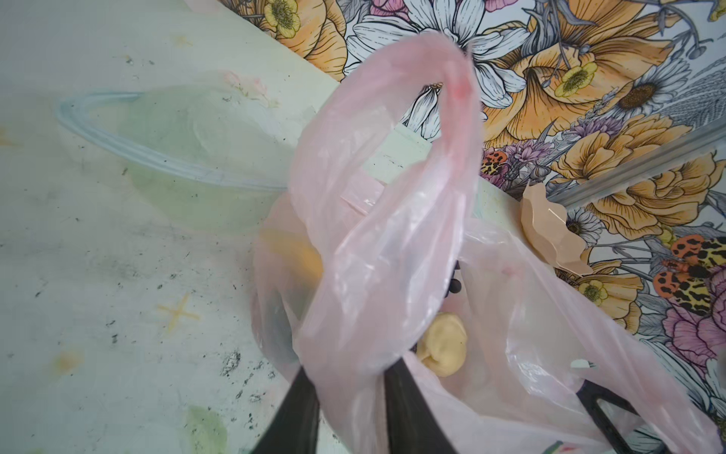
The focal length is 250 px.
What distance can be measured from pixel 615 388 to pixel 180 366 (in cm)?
36.0

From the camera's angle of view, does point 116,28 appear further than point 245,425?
Yes

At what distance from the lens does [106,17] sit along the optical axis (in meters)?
0.290

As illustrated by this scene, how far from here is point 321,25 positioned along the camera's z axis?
424 mm

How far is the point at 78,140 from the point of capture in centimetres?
22.6

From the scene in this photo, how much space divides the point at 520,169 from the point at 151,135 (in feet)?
2.527

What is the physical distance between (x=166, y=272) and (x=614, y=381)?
39.0 centimetres

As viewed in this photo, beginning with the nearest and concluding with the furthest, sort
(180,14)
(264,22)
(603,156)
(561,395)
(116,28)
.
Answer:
(561,395)
(116,28)
(180,14)
(264,22)
(603,156)

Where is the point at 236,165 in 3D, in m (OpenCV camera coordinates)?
(-0.138, -0.059, 0.300)

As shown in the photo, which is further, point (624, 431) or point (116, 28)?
point (116, 28)

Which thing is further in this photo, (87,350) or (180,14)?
(180,14)

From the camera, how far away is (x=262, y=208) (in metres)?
0.295

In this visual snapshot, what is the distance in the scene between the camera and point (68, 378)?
168 mm

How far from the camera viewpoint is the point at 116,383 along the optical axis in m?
0.178

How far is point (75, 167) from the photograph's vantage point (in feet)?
0.711

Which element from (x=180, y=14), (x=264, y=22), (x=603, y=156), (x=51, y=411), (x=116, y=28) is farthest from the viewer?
(x=603, y=156)

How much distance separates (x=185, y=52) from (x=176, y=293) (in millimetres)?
290

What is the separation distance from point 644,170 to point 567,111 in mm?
295

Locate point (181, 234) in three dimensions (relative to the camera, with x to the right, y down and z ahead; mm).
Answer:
(-162, 14, 239)

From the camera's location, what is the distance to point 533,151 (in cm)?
62.0

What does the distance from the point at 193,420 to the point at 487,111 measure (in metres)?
0.639

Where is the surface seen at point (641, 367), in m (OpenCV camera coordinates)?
(0.229, 0.110, 0.203)

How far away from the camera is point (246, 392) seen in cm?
21.6
